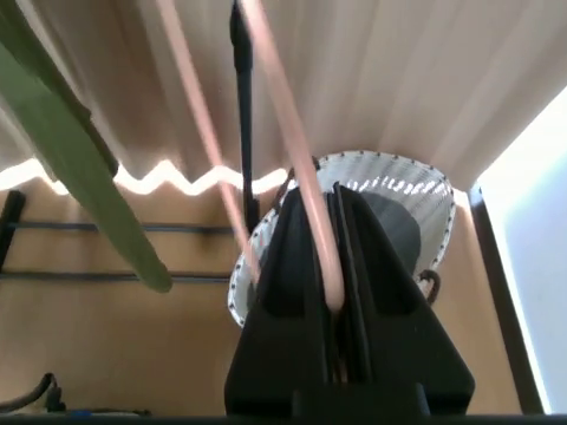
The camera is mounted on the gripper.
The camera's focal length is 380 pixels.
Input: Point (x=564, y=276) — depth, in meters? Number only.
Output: 0.92
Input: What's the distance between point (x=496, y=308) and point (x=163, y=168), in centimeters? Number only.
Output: 112
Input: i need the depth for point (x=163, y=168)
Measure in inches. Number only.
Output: 48
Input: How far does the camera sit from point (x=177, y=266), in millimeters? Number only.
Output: 1109
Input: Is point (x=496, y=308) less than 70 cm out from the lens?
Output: No.
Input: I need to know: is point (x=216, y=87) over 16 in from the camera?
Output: Yes.
